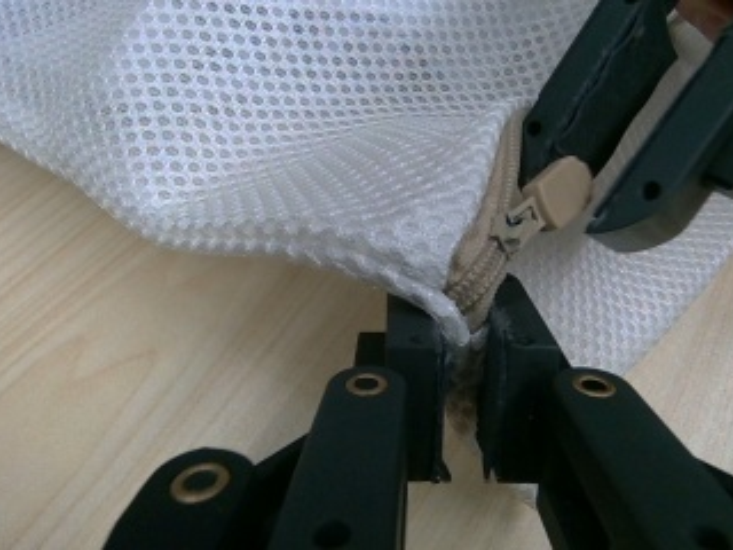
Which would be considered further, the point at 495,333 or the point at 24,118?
the point at 24,118

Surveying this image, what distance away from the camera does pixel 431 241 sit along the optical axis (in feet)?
0.260

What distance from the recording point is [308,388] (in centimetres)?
14.4

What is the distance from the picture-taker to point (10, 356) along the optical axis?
0.510 ft

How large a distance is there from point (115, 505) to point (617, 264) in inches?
5.87

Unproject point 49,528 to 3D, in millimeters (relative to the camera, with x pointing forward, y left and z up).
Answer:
(131, 80, -64)

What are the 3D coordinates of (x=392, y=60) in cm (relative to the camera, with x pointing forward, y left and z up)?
(15.1, -0.8, 6.5)

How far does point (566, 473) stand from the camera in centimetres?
6.6

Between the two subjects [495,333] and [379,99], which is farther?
[379,99]

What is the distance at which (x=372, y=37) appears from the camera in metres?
0.148

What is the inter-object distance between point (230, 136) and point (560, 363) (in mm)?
97

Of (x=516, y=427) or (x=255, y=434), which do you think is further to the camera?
(x=255, y=434)

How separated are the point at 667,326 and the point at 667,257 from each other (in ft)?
0.069

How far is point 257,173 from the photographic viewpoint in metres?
0.119

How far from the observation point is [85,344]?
0.510 ft

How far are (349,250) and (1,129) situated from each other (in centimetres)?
12.6

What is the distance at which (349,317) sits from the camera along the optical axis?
153 mm

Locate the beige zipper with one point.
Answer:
(486, 260)
